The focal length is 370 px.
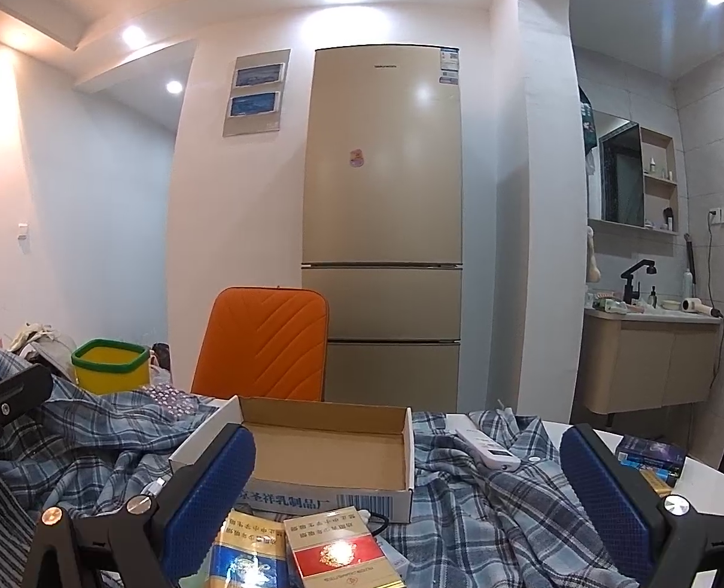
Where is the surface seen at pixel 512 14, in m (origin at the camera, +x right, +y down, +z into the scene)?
(0.591, -1.232, 1.149)

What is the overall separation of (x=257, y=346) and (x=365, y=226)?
0.547 m

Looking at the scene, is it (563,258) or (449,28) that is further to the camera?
(449,28)

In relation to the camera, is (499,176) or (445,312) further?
(499,176)

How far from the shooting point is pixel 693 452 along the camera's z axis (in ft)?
3.999

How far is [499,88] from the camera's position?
1.451m

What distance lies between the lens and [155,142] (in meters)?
2.999

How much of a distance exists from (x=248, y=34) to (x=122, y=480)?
219.8 centimetres

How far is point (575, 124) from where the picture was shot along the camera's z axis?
1.116 metres

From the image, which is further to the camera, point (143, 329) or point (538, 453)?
point (143, 329)

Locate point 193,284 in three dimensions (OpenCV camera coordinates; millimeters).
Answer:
(-879, -60, 1773)

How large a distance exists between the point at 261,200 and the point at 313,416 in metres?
1.447

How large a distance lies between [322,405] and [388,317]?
719mm

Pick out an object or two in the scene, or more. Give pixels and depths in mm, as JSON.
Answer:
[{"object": "white power strip", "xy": [484, 445], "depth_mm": 367}]

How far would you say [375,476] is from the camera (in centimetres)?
35.9

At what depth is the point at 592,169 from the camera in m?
1.457

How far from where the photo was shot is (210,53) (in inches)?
66.31

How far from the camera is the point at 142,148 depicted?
285.4cm
